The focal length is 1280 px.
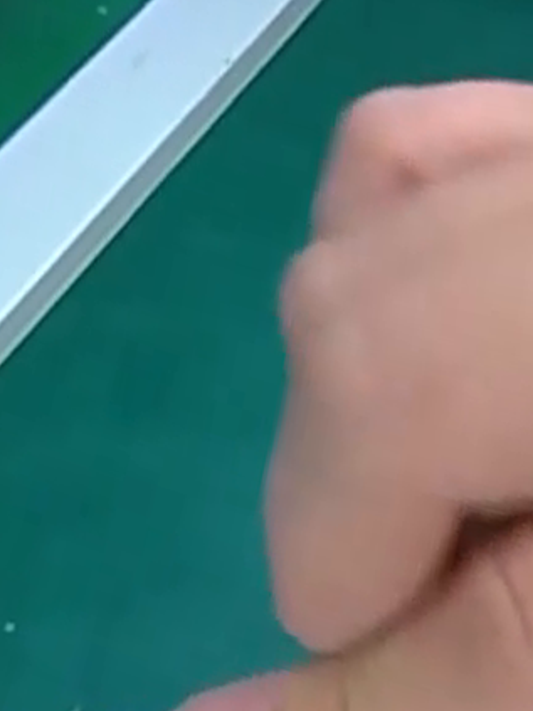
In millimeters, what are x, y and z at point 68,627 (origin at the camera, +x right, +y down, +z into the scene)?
(-42, 57, 272)

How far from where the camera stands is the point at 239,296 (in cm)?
33.1

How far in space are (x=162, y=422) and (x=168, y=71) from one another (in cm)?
12.3

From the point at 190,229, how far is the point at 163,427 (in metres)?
0.064

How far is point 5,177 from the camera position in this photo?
34.8cm

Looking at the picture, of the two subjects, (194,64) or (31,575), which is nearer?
(31,575)

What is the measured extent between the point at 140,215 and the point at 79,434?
0.070 metres

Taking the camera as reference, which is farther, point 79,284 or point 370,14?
point 370,14

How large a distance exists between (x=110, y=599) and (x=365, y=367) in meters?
0.179

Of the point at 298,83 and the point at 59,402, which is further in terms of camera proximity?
the point at 298,83

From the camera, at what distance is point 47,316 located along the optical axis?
0.321 m

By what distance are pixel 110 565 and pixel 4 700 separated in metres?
0.037

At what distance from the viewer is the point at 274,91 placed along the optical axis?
0.388 meters

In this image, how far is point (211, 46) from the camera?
38.6 centimetres

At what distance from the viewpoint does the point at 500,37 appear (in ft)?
1.376

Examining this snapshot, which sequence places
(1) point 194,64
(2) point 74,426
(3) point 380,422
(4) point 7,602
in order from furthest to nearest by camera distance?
1. (1) point 194,64
2. (2) point 74,426
3. (4) point 7,602
4. (3) point 380,422

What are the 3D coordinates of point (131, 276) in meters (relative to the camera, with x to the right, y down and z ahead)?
(-0.035, -0.021, 0.332)

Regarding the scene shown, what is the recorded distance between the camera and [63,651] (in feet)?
0.882

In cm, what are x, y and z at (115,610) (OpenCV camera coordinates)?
(-3.2, 5.4, 27.6)

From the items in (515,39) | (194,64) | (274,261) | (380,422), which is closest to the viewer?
(380,422)

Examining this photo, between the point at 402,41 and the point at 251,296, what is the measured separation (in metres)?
0.134

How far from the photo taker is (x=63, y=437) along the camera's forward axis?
11.92 inches

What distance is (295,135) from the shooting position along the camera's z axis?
384 mm
